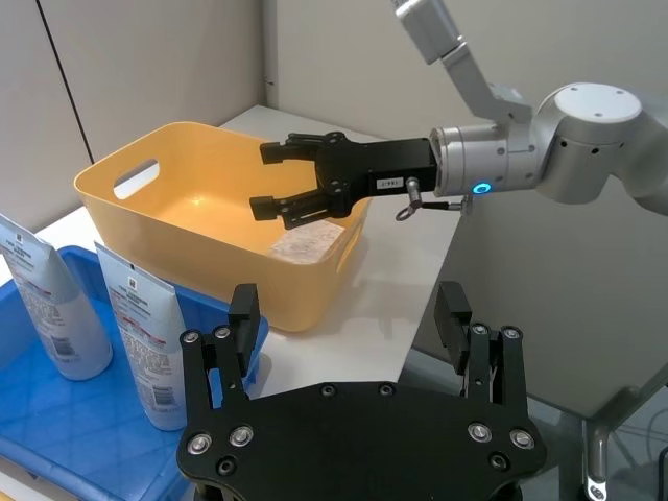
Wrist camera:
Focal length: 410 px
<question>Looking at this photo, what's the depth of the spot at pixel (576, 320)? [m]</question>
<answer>1.032 metres</answer>
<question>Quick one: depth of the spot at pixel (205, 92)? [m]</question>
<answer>0.787 metres</answer>
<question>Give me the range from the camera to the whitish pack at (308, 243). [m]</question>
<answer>0.554 metres</answer>
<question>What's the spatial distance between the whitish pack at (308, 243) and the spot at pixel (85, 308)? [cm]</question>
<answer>28.2 centimetres</answer>
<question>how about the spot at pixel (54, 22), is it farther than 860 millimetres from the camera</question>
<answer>no</answer>
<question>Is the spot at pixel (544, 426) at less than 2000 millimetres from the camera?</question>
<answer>yes</answer>
